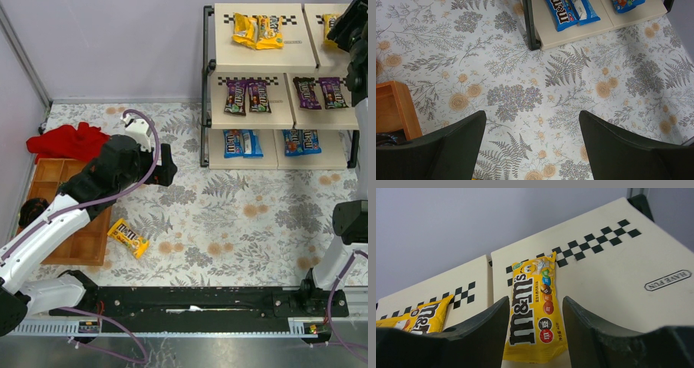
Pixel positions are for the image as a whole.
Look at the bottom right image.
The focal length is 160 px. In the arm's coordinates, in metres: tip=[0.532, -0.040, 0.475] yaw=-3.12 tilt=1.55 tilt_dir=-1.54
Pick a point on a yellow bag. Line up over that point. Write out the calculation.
Yellow bag: pixel (535, 312)
Where the gripper would land: (540, 306)
Error right in the image ≈ -0.005 m
Error up in the image ≈ -0.005 m
Image right, in the arm's axes = (cos(yaw), sin(yaw)) = (cos(-3.12), sin(-3.12)) = (-1.000, -0.022)
Image up, in the arm's axes = (-sin(yaw), cos(yaw)) = (0.022, -1.000)
Move = error right × image right + error up × image up = -0.005 × (-1.000, -0.022) + (-0.005) × (0.022, -1.000) = (0.005, 0.005) m
Target = tip + move = (0.532, -0.040) + (0.005, 0.005) = (0.537, -0.035) m
Distance to move = √(0.005² + 0.005²) = 0.007 m
Already lined up (within 0.02 m)? 0.007 < 0.02, so yes
